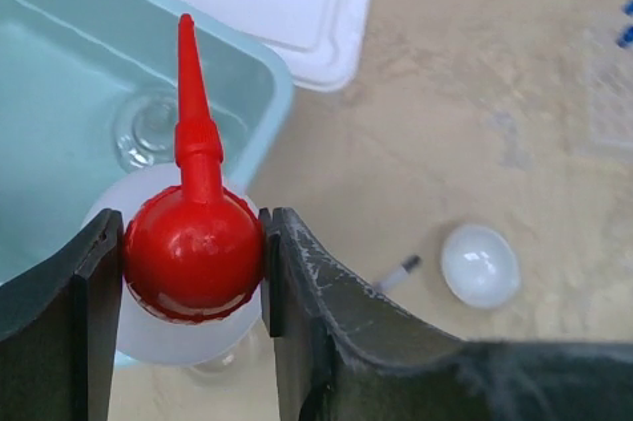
**Does sliding the red cap seen at 192,241 across to the tiny white bowl seen at 478,256 bring it closer to the camera or take it farther from the camera?**
farther

**If the robot picked up the red cap seen at 192,241, would it need to carry it left or right to reach the tiny white bowl seen at 478,256?**
right

**Is the tiny white bowl seen at 478,256 narrow enough to fit between gripper fingers opened all the way to 0.027m? True or false?**
false

